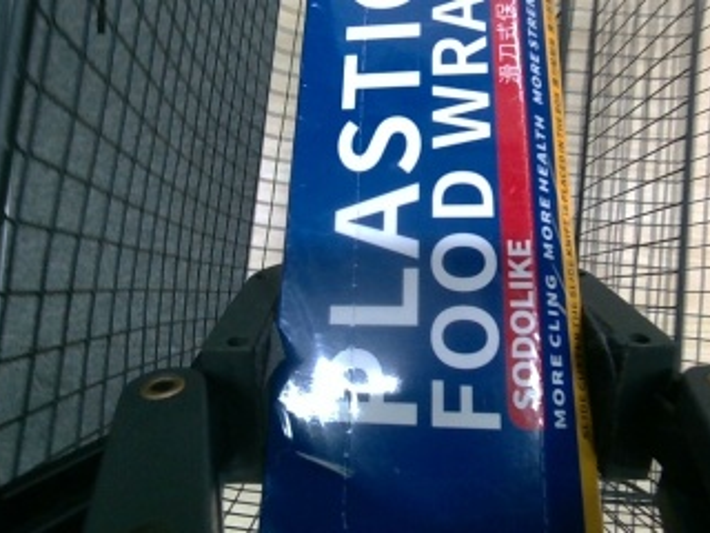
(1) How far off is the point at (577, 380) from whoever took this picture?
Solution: 73 millimetres.
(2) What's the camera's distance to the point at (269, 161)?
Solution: 325 millimetres.
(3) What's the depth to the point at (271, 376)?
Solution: 77 millimetres.
